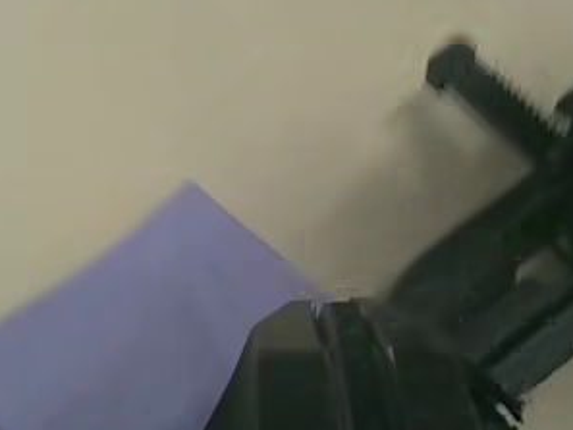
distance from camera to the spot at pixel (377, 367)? About 2.8 inches.
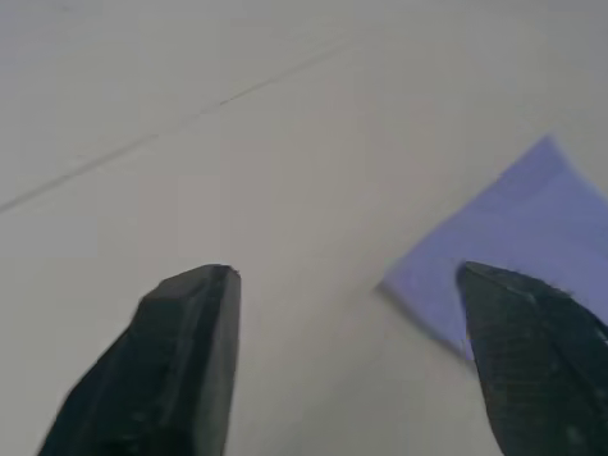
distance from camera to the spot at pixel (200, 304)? About 2.9 inches.
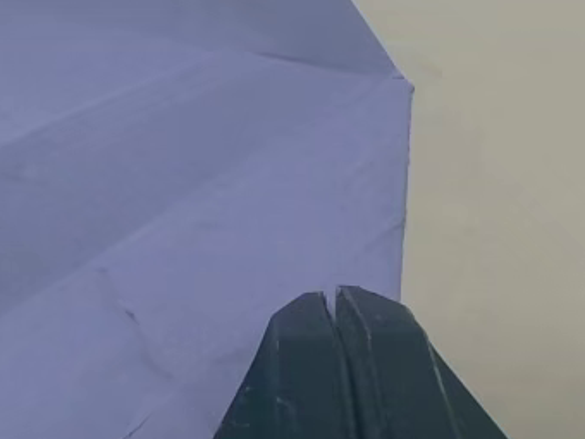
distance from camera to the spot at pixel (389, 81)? About 5.6 inches.
